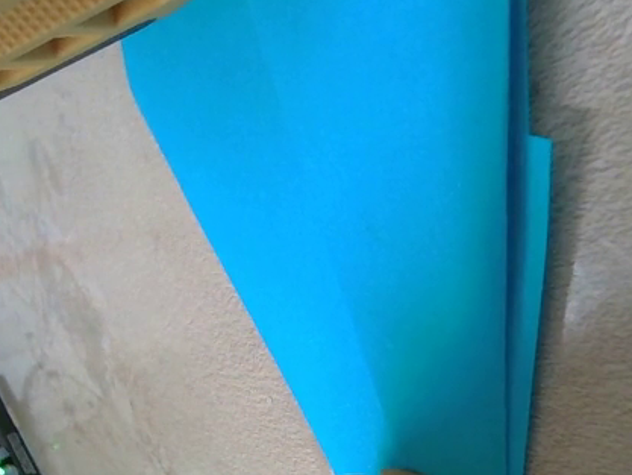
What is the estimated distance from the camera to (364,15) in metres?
0.071

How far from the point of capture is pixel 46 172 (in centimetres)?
20.7

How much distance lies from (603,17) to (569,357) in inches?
1.32

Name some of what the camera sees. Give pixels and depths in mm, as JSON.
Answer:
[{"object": "paper", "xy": [378, 196], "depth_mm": 78}]

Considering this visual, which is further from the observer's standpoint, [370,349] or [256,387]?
[256,387]

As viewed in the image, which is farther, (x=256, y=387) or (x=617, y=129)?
(x=256, y=387)

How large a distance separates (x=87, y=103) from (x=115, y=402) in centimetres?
10.5

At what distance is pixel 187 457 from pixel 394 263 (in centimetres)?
11.4

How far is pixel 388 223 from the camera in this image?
3.06 inches

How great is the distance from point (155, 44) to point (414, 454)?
0.085 m

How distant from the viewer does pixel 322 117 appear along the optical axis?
0.083 m

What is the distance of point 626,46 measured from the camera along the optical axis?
50 millimetres

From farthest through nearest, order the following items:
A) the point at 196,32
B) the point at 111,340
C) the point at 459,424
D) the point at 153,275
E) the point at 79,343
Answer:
the point at 79,343 → the point at 111,340 → the point at 153,275 → the point at 196,32 → the point at 459,424

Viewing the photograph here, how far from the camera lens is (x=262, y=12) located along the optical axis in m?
0.087

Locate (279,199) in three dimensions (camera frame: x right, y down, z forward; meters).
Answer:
(-0.006, -0.006, 0.097)

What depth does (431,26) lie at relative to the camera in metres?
0.064

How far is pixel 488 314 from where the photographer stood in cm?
6.8

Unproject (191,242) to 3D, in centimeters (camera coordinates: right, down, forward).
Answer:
(-2.6, 0.1, 12.9)
